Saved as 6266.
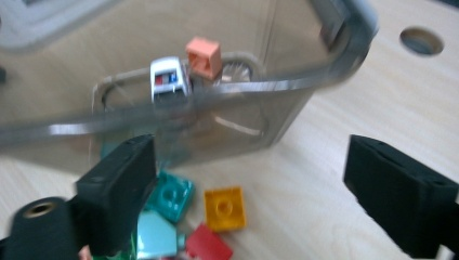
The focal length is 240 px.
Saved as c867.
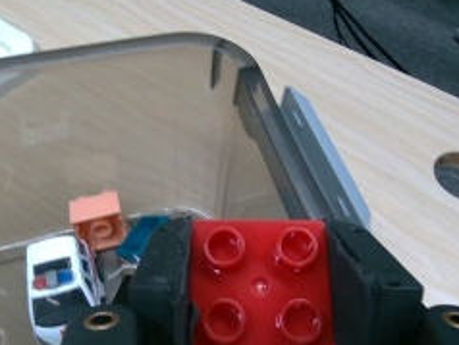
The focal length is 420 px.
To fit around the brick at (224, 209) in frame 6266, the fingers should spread 3.2 cm.
